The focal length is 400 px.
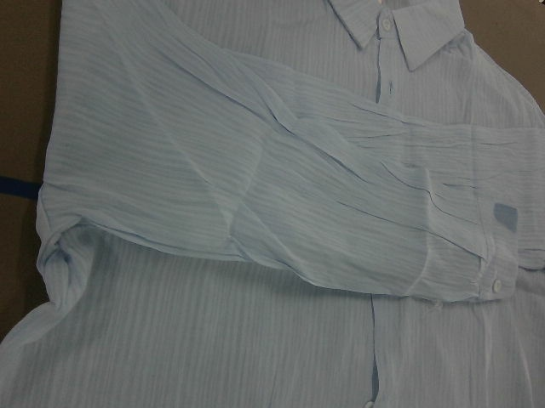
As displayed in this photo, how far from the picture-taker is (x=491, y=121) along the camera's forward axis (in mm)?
450

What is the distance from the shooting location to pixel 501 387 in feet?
1.28

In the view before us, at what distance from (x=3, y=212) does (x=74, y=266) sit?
53mm

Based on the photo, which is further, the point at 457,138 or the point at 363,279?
the point at 457,138

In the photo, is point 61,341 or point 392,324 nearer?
point 61,341

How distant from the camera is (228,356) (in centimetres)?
27.6

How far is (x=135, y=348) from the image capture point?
0.25 meters

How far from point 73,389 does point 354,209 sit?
0.786 ft

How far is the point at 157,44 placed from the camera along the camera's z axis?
29.0 cm

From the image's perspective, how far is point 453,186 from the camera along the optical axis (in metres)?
0.40

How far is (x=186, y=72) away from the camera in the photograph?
29.6 centimetres

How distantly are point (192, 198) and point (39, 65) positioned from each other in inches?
5.05

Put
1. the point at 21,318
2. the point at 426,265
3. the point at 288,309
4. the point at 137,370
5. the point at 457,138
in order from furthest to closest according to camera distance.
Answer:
the point at 457,138 > the point at 426,265 > the point at 288,309 > the point at 137,370 > the point at 21,318

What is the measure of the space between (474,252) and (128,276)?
0.32 metres

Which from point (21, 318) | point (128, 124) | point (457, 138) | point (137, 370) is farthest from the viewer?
point (457, 138)

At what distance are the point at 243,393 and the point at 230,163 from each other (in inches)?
6.44

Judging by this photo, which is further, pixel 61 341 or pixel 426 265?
pixel 426 265

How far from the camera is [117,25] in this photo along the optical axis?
27.9 centimetres

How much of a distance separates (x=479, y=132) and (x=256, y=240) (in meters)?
0.30

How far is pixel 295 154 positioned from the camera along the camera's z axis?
324mm

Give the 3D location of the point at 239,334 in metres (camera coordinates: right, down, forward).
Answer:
(-0.024, 0.091, 0.282)

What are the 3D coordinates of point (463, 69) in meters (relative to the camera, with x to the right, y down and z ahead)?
(0.213, -0.154, 0.442)

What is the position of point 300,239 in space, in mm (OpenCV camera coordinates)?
(20, 25, 297)
